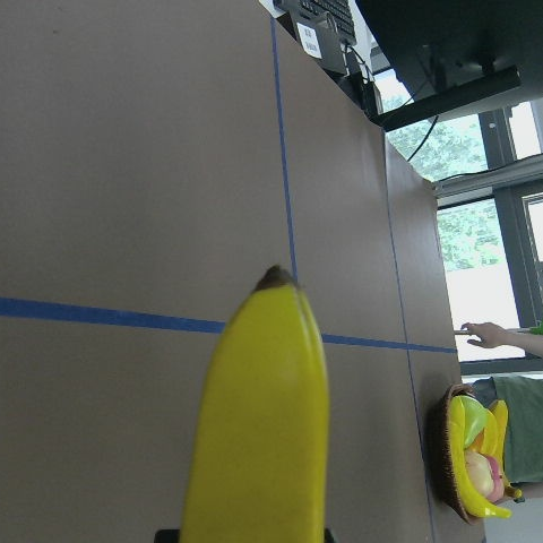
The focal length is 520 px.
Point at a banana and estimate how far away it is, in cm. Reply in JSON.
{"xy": [256, 489], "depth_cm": 12.2}
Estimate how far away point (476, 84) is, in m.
0.996
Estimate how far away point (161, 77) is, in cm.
43.7
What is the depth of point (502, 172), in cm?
121.4
